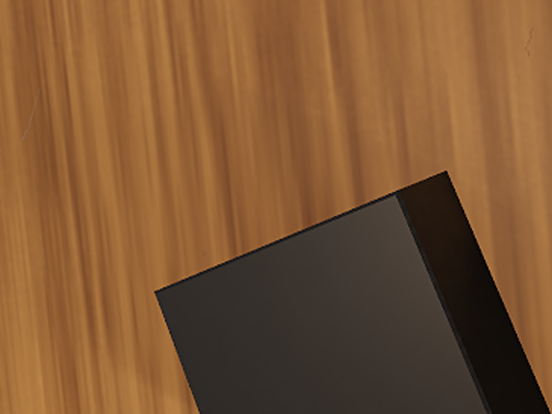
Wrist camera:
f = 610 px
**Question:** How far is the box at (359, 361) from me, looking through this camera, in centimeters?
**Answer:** approx. 13.8 centimeters

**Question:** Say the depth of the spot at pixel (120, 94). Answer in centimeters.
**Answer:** approx. 21.9 centimeters

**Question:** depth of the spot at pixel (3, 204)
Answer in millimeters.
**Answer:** approx. 254 millimeters

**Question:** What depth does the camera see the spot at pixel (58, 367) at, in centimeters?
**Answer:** approx. 25.2 centimeters

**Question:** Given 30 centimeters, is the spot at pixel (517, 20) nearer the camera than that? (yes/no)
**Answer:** yes

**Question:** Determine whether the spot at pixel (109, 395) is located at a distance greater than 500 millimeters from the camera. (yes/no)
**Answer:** no

